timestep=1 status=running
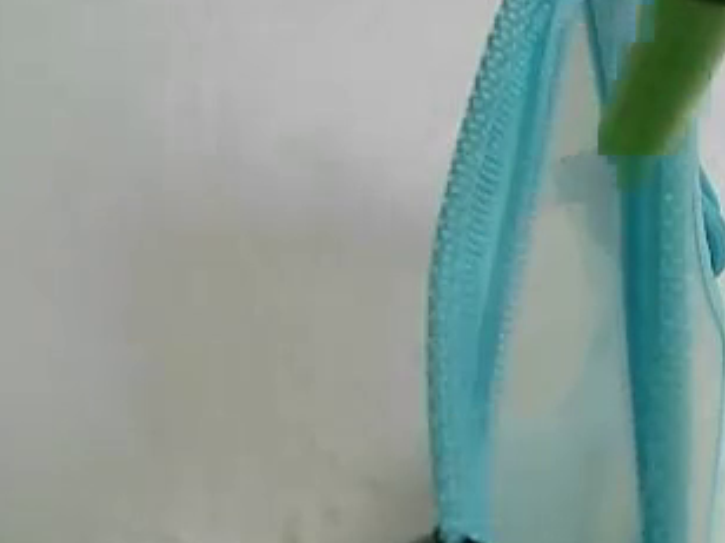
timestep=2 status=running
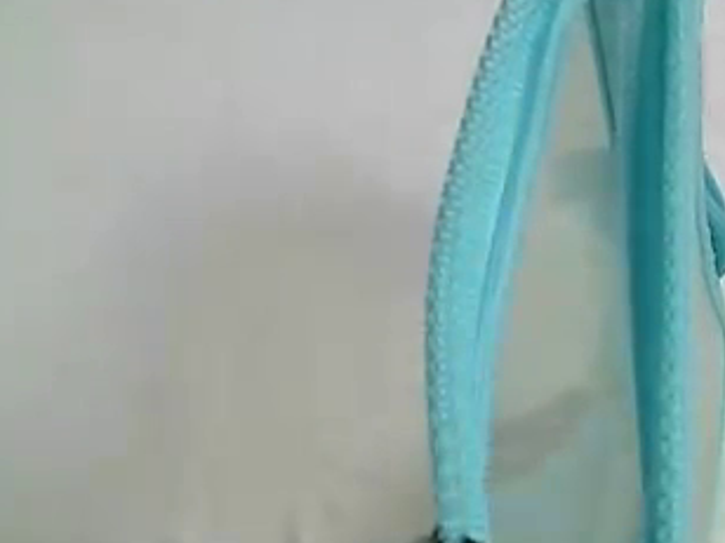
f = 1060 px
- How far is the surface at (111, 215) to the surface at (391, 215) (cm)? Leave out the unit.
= 9.8
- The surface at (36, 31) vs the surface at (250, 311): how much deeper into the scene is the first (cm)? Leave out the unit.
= 5.6
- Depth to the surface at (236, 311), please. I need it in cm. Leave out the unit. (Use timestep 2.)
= 36.1
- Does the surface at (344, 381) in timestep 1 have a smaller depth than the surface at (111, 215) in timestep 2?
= yes
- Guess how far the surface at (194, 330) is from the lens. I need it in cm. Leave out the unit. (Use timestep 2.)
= 36.2
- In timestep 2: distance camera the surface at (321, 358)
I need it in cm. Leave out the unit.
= 34.8
